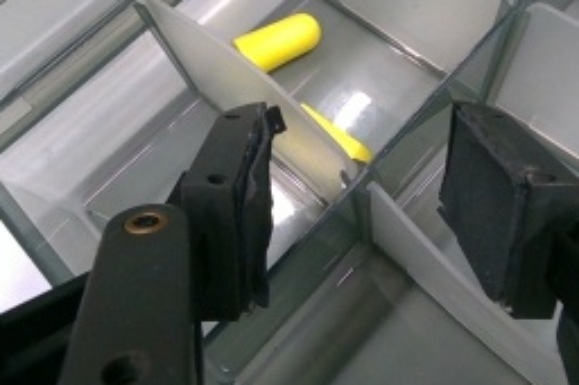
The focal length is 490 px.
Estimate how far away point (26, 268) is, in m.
0.13
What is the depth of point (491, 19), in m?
0.11
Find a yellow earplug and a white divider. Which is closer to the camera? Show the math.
Yellow earplug: at (283, 39), depth ≈ 13.6 cm
White divider: at (225, 78), depth ≈ 11.3 cm
Comparison: 11.3 < 13.6
Closer: white divider
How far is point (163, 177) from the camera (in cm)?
13.3
